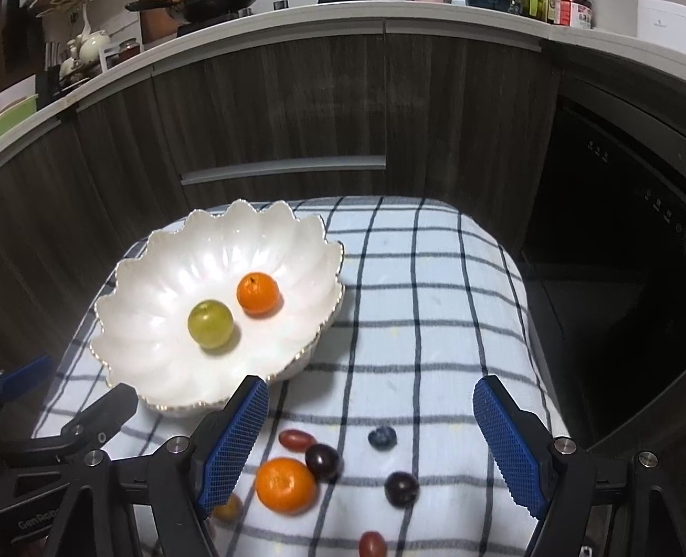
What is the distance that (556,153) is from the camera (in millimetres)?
572

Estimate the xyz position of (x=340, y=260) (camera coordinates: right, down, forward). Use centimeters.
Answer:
(-0.3, -1.6, 30.4)

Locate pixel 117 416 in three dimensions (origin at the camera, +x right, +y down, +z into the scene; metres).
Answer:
(-0.111, 0.065, 0.118)

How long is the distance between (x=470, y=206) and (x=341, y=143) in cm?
37.9

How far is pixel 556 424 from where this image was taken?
0.701 feet

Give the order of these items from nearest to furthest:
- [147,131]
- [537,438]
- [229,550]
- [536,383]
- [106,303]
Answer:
[537,438]
[229,550]
[536,383]
[106,303]
[147,131]

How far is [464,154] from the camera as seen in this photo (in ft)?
2.321

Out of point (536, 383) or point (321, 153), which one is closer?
point (536, 383)

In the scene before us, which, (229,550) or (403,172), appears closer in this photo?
(229,550)

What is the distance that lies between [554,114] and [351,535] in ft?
2.691

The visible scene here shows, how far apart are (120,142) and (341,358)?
36.64 inches

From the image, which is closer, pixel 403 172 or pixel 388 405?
pixel 388 405

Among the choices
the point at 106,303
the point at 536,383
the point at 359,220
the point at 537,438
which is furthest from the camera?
the point at 359,220

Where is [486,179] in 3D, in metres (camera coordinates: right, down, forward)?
(0.364, -0.258, 0.745)

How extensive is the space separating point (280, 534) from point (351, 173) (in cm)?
75.5

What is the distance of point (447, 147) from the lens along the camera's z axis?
703 millimetres

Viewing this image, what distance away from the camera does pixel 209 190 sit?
0.844 meters

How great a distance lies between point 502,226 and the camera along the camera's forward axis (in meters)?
0.835

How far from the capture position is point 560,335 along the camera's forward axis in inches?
23.96

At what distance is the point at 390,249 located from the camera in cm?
40.4

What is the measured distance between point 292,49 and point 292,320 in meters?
0.601

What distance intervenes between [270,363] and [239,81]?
26.07 inches

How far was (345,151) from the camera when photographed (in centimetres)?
74.6
